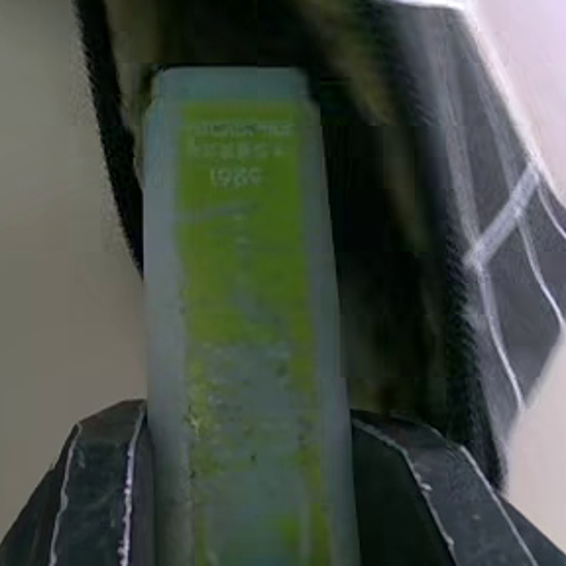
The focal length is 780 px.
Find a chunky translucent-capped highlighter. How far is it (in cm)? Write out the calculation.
Pixel: (244, 407)
Opposite edges: (154, 445), (350, 440)
Apparent size = sqrt((350 - 154)^2 + (445 - 440)^2) = 196 px
Actual size ≈ 2.2 cm
Depth = focal length * actual size / apparent size = 780 * 2.2 / 196 = 8.8 cm
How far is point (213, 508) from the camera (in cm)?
8.5
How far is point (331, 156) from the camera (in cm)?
10.4
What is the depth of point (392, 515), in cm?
7.7
